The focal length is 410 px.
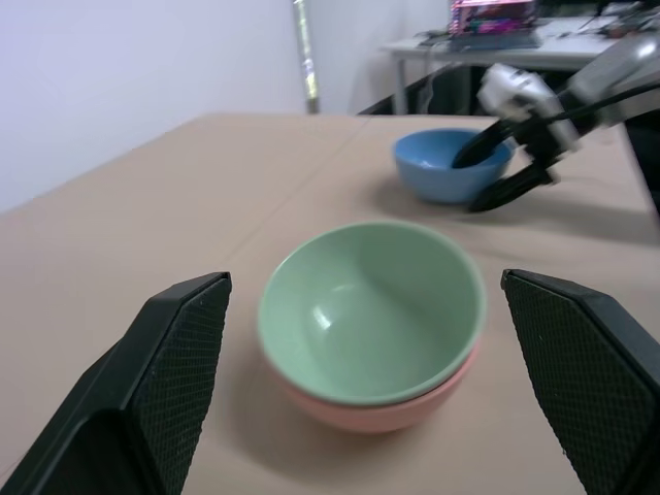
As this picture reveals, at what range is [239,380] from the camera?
28.4cm

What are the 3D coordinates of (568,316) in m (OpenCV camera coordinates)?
(0.044, 0.012, 0.074)

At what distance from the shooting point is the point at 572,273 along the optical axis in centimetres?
32.4

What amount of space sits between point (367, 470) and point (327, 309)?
111 mm

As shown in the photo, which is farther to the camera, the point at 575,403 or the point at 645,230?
the point at 645,230

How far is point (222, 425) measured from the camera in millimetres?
256

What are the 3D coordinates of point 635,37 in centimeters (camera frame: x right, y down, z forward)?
(27.1, -18.8, 35.6)

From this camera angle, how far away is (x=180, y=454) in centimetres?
7.0

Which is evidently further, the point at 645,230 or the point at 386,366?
the point at 645,230

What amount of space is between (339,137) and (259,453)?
53.9 cm

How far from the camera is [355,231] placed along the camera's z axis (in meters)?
0.295

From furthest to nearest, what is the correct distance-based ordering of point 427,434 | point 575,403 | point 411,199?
point 411,199 > point 427,434 > point 575,403

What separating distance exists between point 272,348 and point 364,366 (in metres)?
0.071

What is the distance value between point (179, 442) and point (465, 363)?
0.562 feet

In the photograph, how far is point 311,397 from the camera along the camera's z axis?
20.4 centimetres

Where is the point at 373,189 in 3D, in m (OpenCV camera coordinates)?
(0.053, -0.073, 0.498)

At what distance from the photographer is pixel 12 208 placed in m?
0.662

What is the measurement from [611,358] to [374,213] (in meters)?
0.387

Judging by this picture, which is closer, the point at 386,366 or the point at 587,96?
the point at 386,366

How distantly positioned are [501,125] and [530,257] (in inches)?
5.68

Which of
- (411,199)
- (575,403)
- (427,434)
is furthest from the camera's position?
(411,199)

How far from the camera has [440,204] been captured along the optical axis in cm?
44.0

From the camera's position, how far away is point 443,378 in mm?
200
